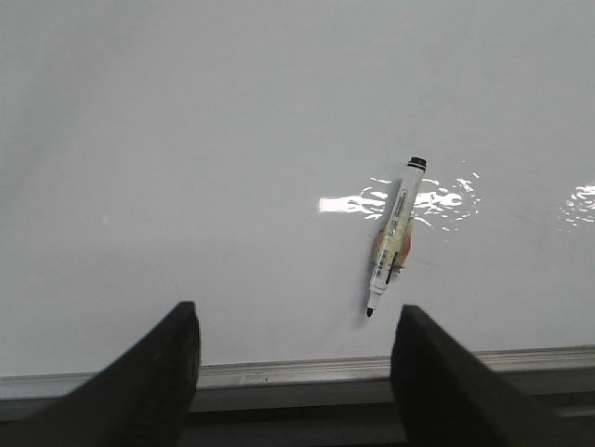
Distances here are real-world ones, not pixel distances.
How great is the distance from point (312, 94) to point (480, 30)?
0.158 m

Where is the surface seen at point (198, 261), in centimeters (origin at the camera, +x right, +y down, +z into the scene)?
(-8.5, 4.8, 39.3)

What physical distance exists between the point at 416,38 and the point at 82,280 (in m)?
0.355

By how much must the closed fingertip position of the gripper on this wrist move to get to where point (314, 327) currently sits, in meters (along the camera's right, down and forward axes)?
(0.015, 0.071, 0.276)

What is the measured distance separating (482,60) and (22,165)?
407mm

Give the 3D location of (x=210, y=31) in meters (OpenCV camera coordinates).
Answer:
(-0.077, -0.152, 0.405)

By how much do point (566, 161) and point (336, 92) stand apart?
8.24 inches

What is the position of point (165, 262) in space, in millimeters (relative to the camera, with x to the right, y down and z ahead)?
(-113, 49, 392)

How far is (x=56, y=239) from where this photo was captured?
1.279 ft

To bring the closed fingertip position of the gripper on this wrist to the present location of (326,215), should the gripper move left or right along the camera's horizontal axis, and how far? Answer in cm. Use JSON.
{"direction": "right", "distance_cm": 2.5}

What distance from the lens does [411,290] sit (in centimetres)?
39.6

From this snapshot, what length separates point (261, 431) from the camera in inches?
18.39

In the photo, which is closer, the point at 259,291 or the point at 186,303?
the point at 186,303

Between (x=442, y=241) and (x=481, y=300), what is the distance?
0.060 m

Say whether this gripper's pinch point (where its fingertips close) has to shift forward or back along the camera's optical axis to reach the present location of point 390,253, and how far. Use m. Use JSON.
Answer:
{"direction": "forward", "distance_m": 0.255}

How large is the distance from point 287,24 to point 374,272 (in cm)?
22.8

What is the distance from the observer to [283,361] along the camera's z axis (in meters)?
0.390

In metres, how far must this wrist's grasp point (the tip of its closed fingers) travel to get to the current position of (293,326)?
0.284

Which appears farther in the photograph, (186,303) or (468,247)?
(468,247)

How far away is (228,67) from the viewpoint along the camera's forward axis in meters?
0.403

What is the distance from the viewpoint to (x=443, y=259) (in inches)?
15.65

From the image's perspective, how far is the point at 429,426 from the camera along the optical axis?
0.091m

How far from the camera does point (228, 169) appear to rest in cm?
39.8

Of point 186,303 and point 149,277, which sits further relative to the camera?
point 149,277

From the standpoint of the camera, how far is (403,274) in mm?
396
